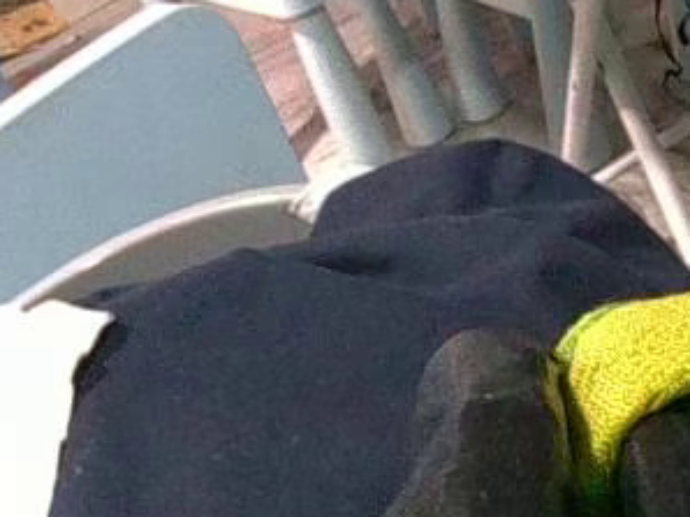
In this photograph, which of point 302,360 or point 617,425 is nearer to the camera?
point 617,425

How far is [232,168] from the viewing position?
1.992 ft

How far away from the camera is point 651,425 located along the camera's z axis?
68 mm

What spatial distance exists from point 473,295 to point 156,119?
1.003 ft

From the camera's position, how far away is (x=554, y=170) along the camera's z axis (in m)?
0.42

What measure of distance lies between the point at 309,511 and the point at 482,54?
1263 millimetres

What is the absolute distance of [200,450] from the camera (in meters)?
0.29

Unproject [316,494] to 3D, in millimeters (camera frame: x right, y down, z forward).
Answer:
(-8, 68, 273)

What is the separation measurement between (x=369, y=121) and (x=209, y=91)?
21.64 inches

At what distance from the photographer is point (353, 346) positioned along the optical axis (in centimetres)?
31.3

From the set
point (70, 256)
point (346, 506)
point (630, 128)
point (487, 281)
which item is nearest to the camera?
point (346, 506)

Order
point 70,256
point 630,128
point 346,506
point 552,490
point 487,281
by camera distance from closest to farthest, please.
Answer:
1. point 552,490
2. point 346,506
3. point 487,281
4. point 70,256
5. point 630,128

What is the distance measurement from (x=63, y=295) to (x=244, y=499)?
25.8 cm

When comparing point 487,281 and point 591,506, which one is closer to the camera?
point 591,506

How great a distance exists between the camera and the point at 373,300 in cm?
33.0

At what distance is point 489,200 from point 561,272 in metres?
0.07

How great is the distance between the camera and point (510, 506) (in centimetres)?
6.2

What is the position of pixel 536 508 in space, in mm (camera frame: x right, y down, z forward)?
(13, 17, 62)

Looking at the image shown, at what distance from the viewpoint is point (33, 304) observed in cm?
49.8

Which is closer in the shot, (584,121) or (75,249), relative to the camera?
(75,249)

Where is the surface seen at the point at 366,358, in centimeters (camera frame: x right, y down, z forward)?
(0.8, 3.2, 30.8)

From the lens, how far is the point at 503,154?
423mm

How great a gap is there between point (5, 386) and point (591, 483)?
302mm
